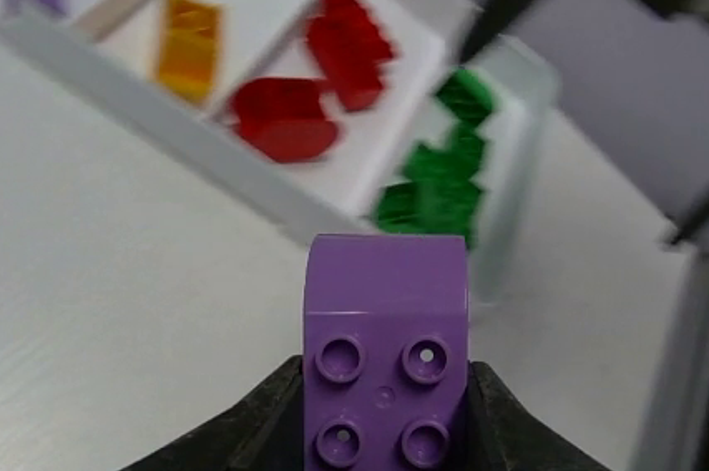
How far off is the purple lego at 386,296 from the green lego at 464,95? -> Roughly 41.0 cm in a straight line.
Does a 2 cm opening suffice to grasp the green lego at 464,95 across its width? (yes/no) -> no
